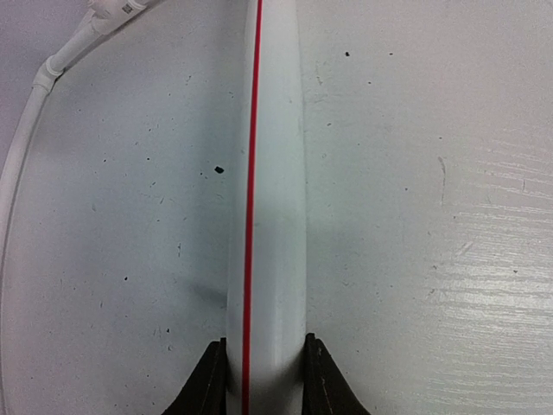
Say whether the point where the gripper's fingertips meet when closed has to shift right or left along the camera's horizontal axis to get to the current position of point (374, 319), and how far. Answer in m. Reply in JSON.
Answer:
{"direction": "right", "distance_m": 0.035}

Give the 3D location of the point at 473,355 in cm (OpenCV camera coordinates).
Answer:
(6.6, 5.0, 7.1)

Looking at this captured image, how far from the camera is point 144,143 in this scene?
170mm

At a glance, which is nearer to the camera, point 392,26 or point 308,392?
point 308,392

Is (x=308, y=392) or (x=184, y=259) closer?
(x=308, y=392)

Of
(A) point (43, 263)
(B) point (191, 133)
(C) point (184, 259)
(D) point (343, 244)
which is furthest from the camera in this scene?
(A) point (43, 263)

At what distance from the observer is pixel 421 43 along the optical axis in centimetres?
10.8

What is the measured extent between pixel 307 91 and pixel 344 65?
22mm

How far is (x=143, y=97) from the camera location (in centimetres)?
18.8

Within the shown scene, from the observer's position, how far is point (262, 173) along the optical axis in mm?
99

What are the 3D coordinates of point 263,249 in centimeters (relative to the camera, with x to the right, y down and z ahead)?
(-0.2, 1.5, 9.1)

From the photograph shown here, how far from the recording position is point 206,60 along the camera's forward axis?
0.167 meters

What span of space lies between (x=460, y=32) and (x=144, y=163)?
0.183 m

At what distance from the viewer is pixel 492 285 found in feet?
0.244

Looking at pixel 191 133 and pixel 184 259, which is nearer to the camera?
pixel 184 259

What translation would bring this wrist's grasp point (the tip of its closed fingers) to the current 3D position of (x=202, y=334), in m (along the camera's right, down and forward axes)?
(-0.029, 0.005, 0.022)

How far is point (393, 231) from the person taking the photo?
95 millimetres

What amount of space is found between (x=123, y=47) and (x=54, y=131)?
0.129m

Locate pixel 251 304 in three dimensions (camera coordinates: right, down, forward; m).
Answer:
(-0.005, 0.031, 0.086)

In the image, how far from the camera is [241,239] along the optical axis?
9.5cm

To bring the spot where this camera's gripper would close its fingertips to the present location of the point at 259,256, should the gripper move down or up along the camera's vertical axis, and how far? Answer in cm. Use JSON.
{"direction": "up", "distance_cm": 3.5}

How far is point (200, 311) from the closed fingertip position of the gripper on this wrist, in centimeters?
4.0

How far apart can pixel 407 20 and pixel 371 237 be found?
107 millimetres

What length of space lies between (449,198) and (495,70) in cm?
6.3

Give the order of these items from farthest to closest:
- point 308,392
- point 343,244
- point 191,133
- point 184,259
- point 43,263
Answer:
point 43,263, point 191,133, point 184,259, point 343,244, point 308,392

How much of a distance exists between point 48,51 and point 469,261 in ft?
2.172

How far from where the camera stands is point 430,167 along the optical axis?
94mm
